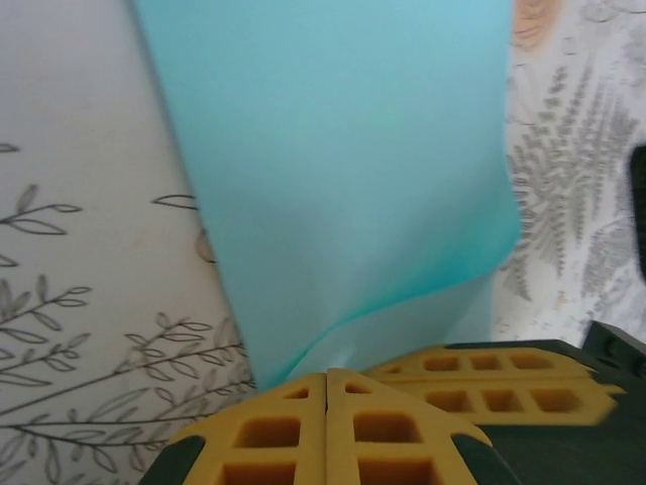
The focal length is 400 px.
Prompt: Pixel (x=389, y=199) and pixel (x=548, y=201): which one is nearer to the camera?
Response: pixel (x=389, y=199)

Prompt: Pixel (x=630, y=426) and pixel (x=541, y=296): which one is nearer to the camera?
Response: pixel (x=630, y=426)

Prompt: Measure the straight-line distance from pixel (x=548, y=201) to pixel (x=560, y=418). No need to be exact.
Response: 10 cm

